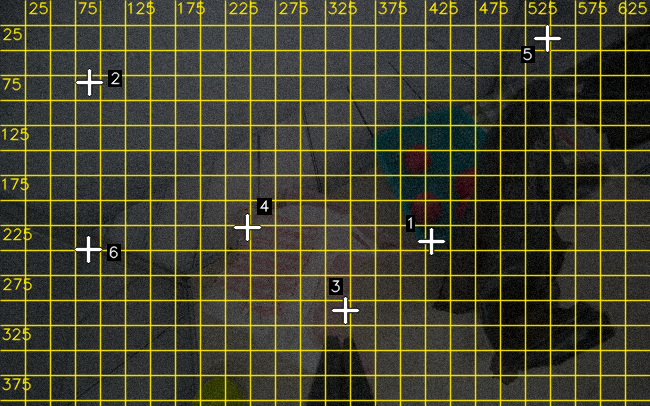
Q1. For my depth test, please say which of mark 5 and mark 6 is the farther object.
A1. mark 5

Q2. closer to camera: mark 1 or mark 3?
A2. mark 1

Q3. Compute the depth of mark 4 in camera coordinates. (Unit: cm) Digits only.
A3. 50.1

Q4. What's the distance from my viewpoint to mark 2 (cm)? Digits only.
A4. 33.5

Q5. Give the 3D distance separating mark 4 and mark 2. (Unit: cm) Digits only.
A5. 32.0

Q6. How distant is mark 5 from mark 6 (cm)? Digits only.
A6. 115.6

